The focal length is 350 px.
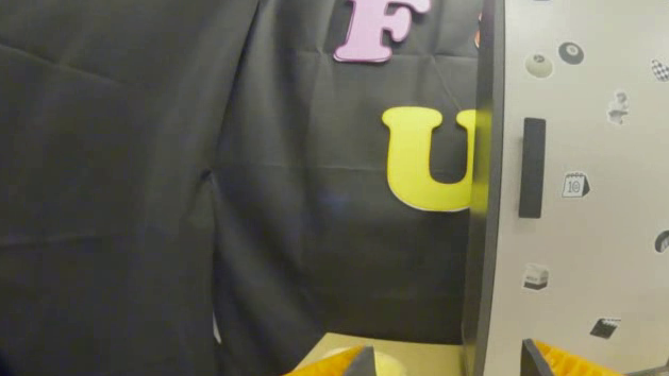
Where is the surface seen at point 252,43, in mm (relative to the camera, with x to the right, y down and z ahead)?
(-321, -549, 1067)

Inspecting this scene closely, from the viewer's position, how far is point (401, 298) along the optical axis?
0.927 meters

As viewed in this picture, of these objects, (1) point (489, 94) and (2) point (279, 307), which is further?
(2) point (279, 307)

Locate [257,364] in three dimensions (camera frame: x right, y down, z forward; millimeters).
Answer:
(-331, 696, 1056)

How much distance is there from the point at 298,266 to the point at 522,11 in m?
0.930

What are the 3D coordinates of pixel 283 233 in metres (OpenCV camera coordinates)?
(-0.159, 0.151, 1.015)

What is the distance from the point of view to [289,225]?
1010mm

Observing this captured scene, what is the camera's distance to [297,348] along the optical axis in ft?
3.329

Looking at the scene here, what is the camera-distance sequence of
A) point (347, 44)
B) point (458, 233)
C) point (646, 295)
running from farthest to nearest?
point (347, 44) > point (458, 233) > point (646, 295)

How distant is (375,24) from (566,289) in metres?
1.020

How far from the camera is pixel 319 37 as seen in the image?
1037 millimetres

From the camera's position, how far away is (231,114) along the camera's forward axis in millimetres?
1061

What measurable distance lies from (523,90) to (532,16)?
154mm

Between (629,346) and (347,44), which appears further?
(347,44)

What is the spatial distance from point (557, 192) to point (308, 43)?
94.5 centimetres

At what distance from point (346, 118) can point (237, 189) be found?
0.415 metres

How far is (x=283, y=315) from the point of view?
1016 millimetres

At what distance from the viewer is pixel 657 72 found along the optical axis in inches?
13.01

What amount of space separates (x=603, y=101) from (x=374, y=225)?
688 mm

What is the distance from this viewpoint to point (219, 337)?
1.054 metres

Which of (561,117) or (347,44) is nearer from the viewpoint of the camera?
(561,117)

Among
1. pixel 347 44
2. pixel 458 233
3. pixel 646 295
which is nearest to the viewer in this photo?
pixel 646 295

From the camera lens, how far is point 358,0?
103.0 centimetres
